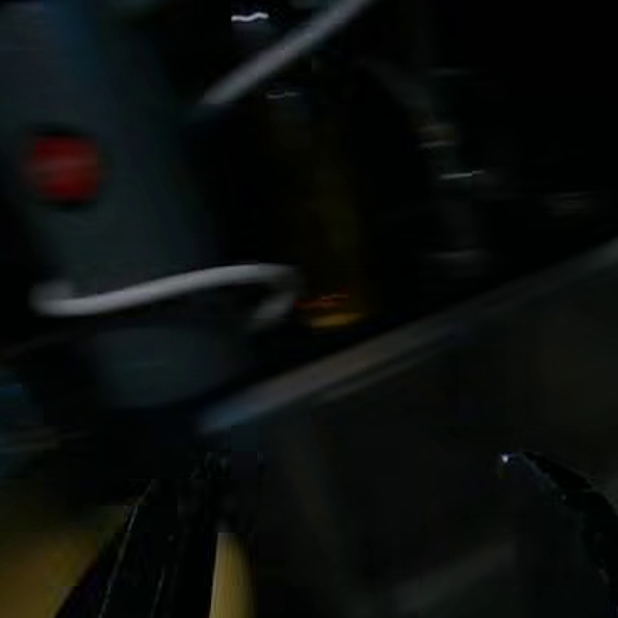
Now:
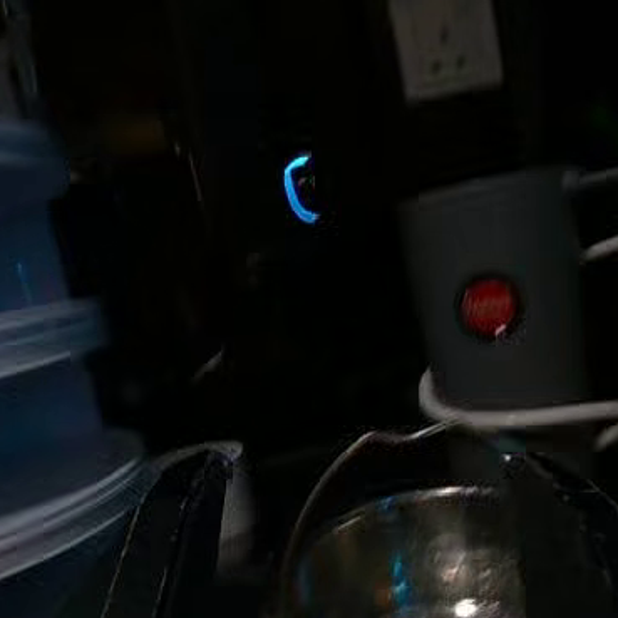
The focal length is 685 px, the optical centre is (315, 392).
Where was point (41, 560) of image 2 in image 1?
out of view
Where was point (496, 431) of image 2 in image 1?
[111, 312]
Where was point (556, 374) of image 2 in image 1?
[167, 240]
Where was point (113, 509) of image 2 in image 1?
out of view
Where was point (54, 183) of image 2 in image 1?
out of view
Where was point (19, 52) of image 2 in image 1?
out of view
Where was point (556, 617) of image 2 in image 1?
on the gripper
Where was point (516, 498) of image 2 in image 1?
on the gripper
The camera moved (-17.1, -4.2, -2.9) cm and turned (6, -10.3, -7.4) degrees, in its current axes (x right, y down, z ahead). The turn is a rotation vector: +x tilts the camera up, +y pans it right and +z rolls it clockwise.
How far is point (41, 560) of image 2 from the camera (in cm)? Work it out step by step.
Match in image 1: out of view, so can't triangulate
Estimated depth ≈ 35.9 cm
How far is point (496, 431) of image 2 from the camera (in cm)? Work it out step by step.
Match in image 1: (111, 312)
Lens distortion: small
Without the rotation = (111, 312) rotated by (-6, 10.3, 7.4) degrees = (247, 369)
Shift in x = 247 - 496 = -249 px
Pixels from centre = 247 - 315 = -68 px
Depth = (focal length * move right - pixels from centre * move ahead) / shift = (685 * (-17.1) - (-68) * (-2.9)) / (-249) = (-11713.5 - 197.2) / (-249) = -11910.7 / (-249) = 47.8 cm
